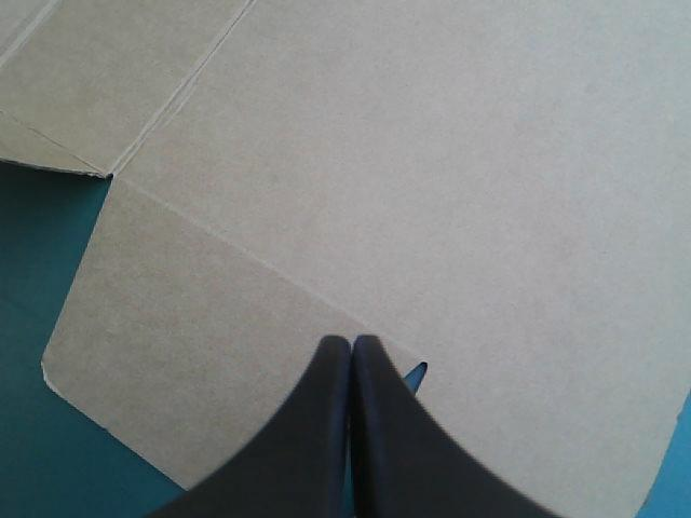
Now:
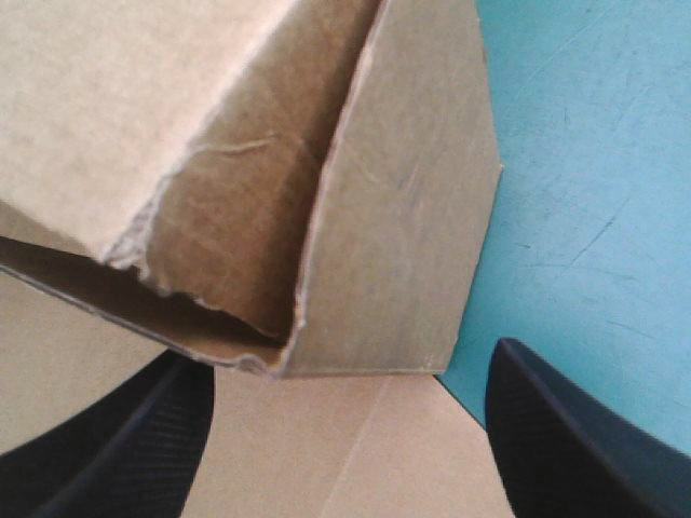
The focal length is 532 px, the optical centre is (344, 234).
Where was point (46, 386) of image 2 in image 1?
out of view
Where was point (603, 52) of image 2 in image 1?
out of view
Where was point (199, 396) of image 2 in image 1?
on the gripper
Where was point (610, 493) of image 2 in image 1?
on the gripper
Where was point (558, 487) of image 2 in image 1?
on the gripper
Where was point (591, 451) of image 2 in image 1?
on the gripper
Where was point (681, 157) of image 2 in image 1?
out of view
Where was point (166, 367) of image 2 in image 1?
on the gripper
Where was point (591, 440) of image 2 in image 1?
on the gripper
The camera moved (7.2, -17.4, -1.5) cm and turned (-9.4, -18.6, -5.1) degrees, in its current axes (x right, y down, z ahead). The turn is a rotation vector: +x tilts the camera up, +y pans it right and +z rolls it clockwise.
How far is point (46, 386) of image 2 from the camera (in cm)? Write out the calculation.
In image 1: out of view, so can't triangulate
Depth by eye ≈ 33.2 cm
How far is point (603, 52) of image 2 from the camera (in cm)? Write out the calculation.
In image 1: out of view, so can't triangulate
Depth by eye ≈ 26.1 cm
